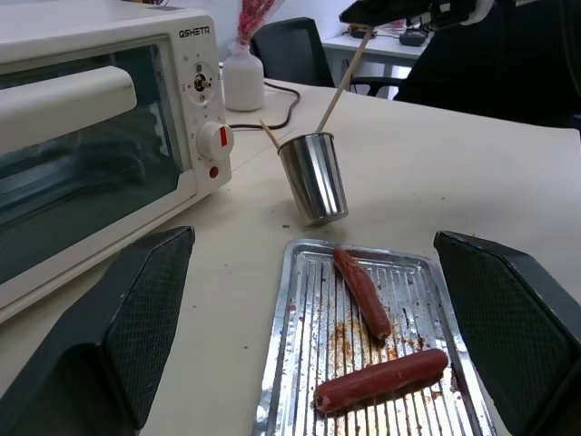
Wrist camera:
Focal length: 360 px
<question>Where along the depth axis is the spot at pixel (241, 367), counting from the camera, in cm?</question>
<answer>Around 24.1 cm.</answer>
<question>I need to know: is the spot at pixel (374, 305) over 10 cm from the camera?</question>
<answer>yep</answer>
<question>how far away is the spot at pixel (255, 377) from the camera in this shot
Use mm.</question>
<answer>It's roughly 236 mm from the lens.</answer>
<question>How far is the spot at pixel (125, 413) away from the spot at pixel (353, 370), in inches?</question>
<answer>Straight line: 7.8 in.</answer>
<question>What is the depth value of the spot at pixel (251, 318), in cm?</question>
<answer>It's about 27.5 cm away.</answer>
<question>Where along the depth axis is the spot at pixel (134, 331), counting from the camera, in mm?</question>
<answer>I'd say 66 mm.</answer>
